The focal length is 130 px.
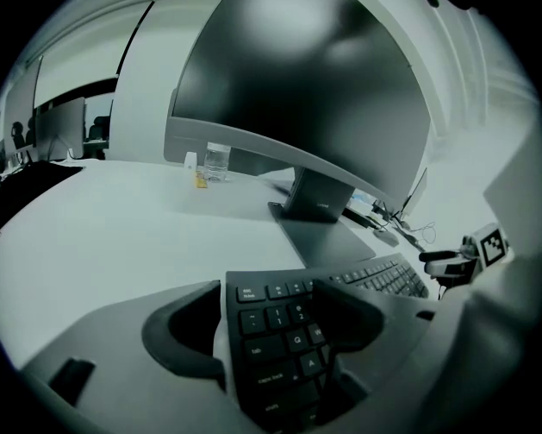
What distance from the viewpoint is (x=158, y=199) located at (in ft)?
0.644

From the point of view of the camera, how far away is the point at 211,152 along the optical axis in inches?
12.01

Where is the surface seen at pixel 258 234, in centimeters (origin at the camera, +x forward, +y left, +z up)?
(20.3, 1.9, -2.7)

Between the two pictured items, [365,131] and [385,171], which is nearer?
[365,131]

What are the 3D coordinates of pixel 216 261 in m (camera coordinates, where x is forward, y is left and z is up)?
(0.136, 0.061, -0.051)

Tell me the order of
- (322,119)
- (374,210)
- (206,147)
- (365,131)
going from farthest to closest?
(374,210)
(206,147)
(365,131)
(322,119)

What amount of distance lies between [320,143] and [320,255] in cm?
15.2

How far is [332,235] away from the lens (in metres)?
0.253

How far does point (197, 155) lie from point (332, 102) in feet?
1.379

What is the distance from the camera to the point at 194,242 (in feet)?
0.488

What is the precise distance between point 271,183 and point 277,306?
441mm

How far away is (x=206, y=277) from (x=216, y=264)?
0.019 m

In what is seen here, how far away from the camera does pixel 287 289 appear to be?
4.15 inches

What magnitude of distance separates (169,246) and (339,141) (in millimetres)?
239

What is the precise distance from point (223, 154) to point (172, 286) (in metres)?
0.324

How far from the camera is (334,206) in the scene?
0.294 meters

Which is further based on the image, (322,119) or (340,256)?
(340,256)

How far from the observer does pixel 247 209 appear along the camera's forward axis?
261 mm

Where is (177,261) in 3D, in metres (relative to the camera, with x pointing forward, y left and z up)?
(0.119, 0.100, -0.049)

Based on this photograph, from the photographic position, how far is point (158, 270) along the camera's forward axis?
0.102 meters

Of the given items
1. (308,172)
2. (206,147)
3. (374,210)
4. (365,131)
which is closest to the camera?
(365,131)

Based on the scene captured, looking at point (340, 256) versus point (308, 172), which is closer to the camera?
point (340, 256)

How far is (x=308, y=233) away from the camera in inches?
9.19
